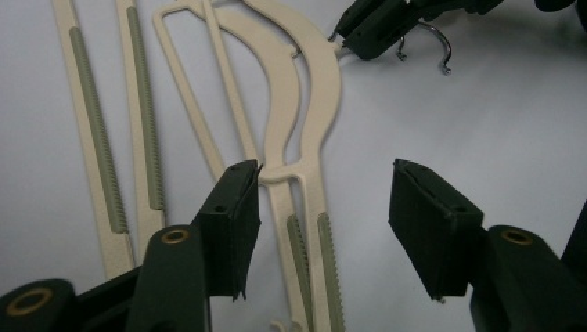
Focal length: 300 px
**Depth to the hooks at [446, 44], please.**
0.201 m

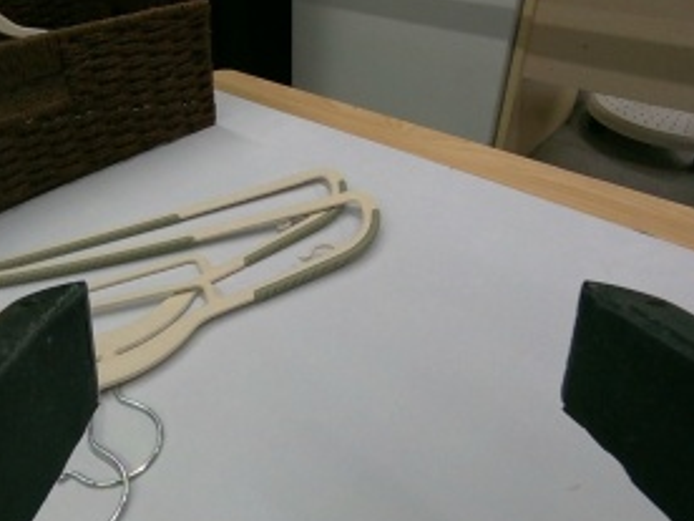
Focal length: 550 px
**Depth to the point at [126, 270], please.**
0.358 m

